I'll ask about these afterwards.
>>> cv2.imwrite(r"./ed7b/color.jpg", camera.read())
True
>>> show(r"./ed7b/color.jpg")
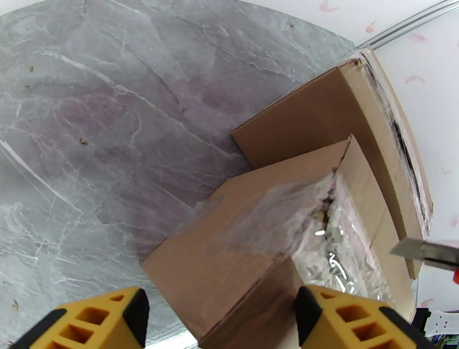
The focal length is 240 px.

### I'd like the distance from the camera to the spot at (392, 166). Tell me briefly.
Looks like 16.3 cm.

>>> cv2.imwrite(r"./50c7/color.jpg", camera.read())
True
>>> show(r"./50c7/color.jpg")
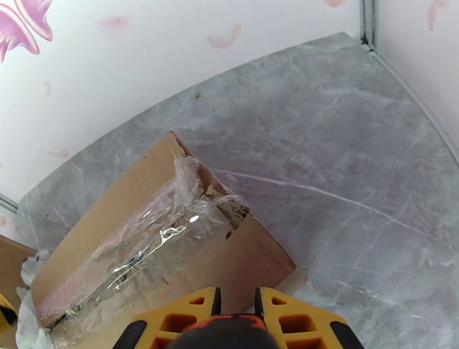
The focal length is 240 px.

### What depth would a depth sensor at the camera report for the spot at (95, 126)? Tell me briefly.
Roughly 47.9 cm.

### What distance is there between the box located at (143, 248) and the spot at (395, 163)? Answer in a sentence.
I'd say 30.3 cm.

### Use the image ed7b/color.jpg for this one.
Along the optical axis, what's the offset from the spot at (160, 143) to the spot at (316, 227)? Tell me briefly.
Something like -14.8 cm.

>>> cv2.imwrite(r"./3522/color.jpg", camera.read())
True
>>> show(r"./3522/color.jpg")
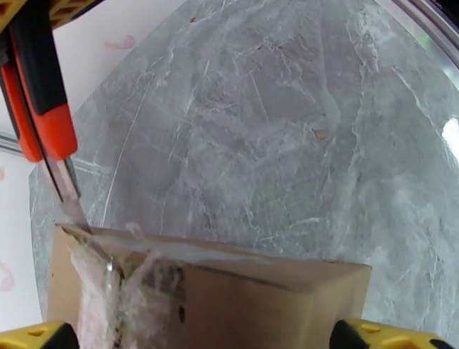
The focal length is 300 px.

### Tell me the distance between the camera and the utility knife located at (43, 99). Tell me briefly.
Depth: 8.4 cm.

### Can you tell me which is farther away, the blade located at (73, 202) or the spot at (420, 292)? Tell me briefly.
Farther: the spot at (420, 292)

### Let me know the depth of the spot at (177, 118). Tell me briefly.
Somewhere near 33.7 cm.

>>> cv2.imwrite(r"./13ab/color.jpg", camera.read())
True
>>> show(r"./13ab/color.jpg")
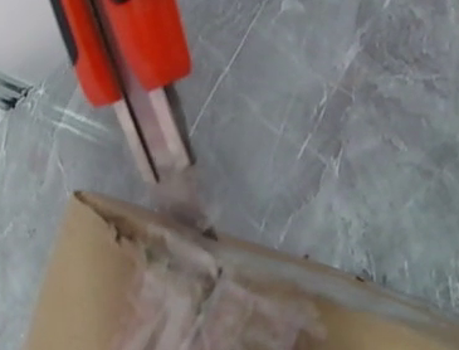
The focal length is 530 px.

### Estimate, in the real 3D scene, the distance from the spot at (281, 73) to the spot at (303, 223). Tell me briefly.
~10.2 cm

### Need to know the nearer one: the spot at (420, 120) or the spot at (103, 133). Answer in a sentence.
Pretty sure it's the spot at (420, 120).

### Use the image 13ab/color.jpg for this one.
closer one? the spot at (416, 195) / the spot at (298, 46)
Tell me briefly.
Closer: the spot at (416, 195)

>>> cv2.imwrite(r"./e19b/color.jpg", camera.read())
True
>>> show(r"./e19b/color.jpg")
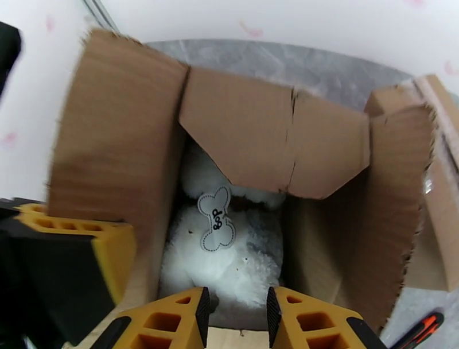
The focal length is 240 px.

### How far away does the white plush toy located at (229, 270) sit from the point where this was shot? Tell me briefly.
About 17.3 cm.

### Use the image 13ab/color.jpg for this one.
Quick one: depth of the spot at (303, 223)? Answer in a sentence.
The depth is 29.3 cm.

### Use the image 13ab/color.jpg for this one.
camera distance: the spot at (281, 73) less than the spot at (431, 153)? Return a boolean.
false

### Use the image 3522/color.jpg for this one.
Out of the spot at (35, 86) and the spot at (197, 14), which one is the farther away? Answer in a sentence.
The spot at (197, 14) is further away.

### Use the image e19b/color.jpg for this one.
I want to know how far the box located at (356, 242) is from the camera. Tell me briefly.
14.1 cm, roughly.

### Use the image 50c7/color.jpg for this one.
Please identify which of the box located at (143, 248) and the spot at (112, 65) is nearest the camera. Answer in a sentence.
Pretty sure it's the box located at (143, 248).

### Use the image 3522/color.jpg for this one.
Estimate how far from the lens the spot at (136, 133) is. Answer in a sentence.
The spot at (136, 133) sits about 37.4 cm away.

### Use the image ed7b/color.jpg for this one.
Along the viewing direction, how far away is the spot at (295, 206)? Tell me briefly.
Roughly 11.0 cm from the viewpoint.

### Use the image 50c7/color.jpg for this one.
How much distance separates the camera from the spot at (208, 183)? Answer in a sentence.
I'd estimate 13.8 cm.

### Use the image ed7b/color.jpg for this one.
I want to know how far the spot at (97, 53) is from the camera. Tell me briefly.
Approximately 22.0 cm.

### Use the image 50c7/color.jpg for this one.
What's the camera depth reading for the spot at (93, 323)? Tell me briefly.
About 12.2 cm.

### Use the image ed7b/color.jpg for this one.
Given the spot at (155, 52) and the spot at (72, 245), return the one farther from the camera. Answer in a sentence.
I'd go with the spot at (155, 52).

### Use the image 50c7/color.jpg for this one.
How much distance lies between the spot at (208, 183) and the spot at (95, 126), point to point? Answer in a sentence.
They're about 46.4 cm apart.

